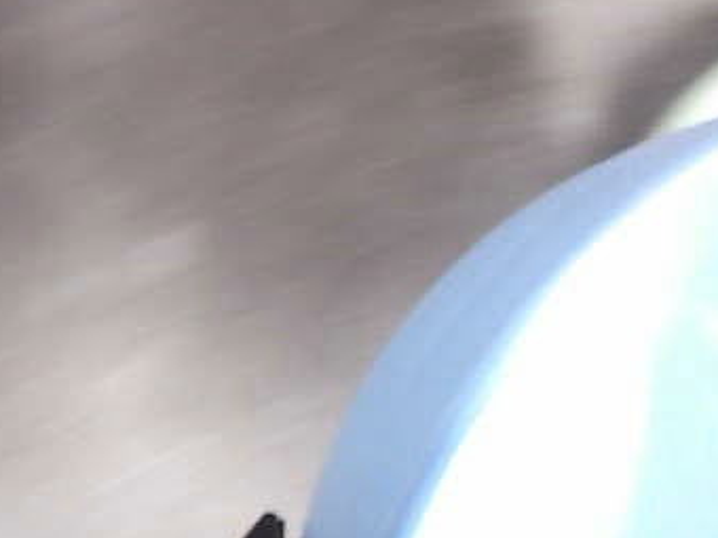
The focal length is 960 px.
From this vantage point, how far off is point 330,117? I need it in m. 0.253m
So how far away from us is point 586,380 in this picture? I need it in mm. 159mm
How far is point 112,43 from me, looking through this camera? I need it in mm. 229mm
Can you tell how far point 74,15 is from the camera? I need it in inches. 8.9in
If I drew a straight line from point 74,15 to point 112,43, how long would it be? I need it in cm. 1.0cm
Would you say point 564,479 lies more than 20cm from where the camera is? nope
